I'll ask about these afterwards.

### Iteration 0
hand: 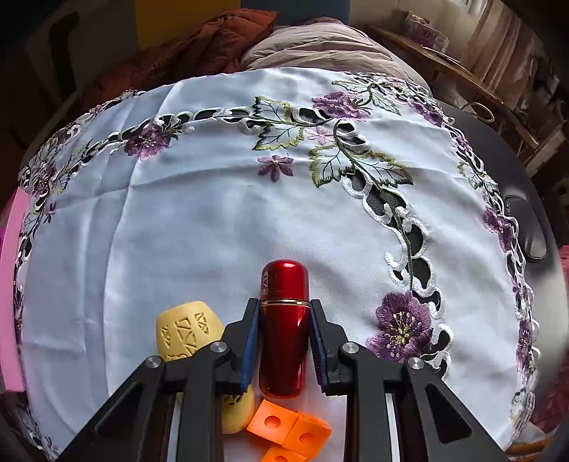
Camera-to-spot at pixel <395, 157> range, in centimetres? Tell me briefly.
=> Close to 17.6 centimetres.
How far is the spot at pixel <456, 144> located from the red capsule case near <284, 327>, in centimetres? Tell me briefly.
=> They're about 31.4 centimetres apart.

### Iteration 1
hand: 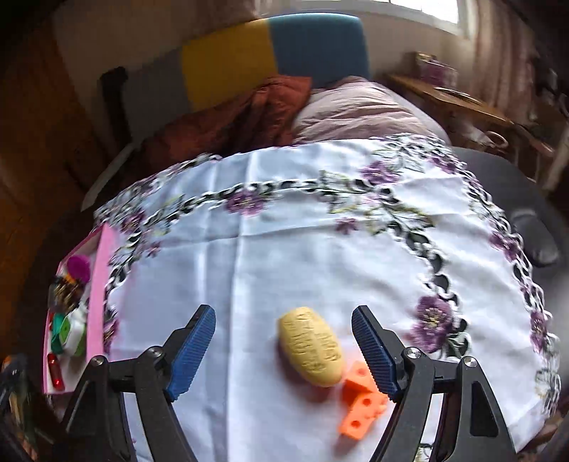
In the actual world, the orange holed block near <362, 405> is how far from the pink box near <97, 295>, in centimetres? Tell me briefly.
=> The distance is about 35.4 centimetres.
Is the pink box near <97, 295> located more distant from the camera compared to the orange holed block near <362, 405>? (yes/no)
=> yes
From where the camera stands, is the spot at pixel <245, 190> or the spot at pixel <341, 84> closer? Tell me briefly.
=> That's the spot at pixel <245, 190>.
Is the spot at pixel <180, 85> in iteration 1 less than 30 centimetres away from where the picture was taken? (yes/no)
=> no
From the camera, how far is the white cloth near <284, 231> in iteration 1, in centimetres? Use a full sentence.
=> The white cloth near <284, 231> in iteration 1 sits about 26.9 centimetres away.
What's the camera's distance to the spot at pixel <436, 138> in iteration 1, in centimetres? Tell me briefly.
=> I'd say 35.5 centimetres.
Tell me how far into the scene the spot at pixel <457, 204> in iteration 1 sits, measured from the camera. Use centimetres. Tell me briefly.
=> It's 24.9 centimetres away.
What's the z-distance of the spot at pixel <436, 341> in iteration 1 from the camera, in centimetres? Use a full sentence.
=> The spot at pixel <436, 341> in iteration 1 sits about 15.8 centimetres away.
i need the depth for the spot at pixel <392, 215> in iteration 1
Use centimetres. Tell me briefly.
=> 25.7 centimetres, roughly.
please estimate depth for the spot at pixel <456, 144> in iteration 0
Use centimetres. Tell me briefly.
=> The depth is 20.1 centimetres.
